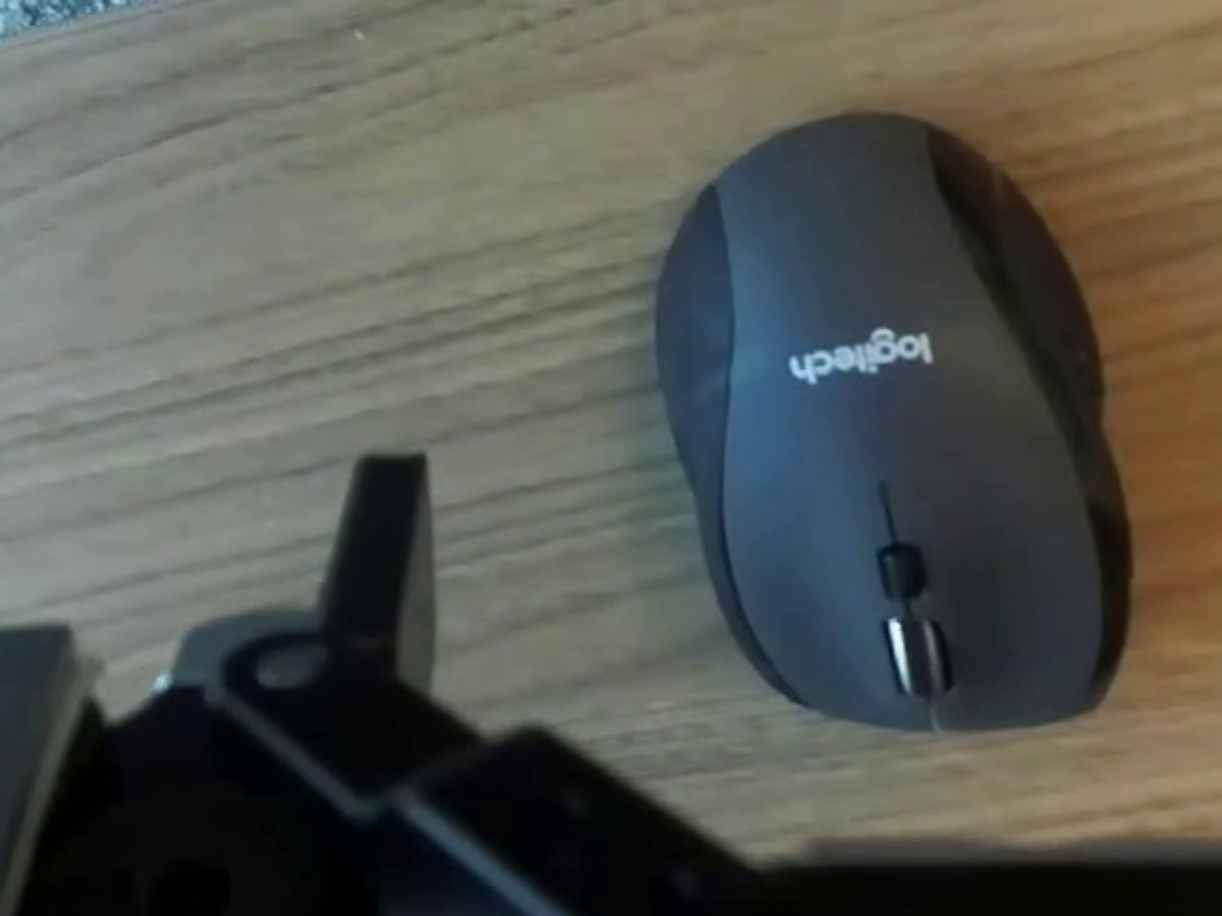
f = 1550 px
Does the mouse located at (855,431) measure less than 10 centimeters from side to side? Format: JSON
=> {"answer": true}
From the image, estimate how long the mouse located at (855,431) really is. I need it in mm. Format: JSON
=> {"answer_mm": 99}
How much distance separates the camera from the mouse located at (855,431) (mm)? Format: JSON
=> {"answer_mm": 223}
